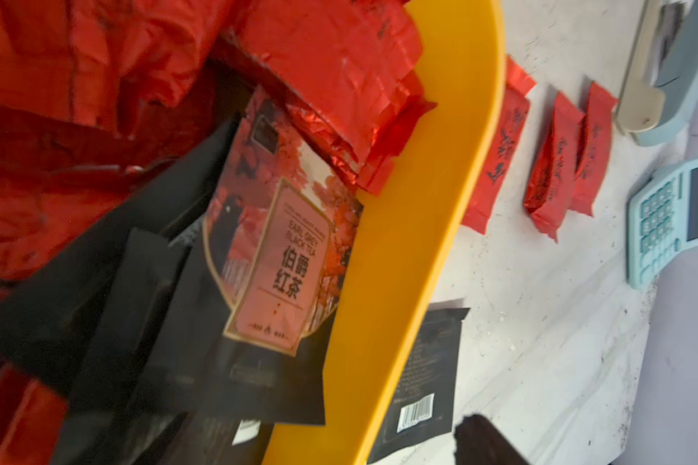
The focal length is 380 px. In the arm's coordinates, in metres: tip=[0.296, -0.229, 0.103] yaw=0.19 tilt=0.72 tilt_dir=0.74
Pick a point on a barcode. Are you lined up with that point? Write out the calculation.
Barcode: at (417, 412)
Where the gripper would land, going straight down: (268, 373)
Gap right in the picture ≈ 0.130 m
Gap up in the picture ≈ -0.085 m
Picture right, in the arm's axes = (cos(yaw), sin(yaw)) = (cos(0.19), sin(0.19)) = (0.982, 0.189)
Picture up, in the arm's axes = (-sin(yaw), cos(yaw)) = (-0.189, 0.982)
Move = gap right × picture right + gap up × picture up = 0.130 × (0.982, 0.189) + (-0.085) × (-0.189, 0.982) = (0.144, -0.059) m
Target = tip + move = (0.296, -0.229) + (0.144, -0.059) = (0.440, -0.288) m
Length of the move = √(0.144² + (-0.059)²) = 0.156 m
Lined up (within 0.02 m)? 0.156 ≥ 0.02, so no
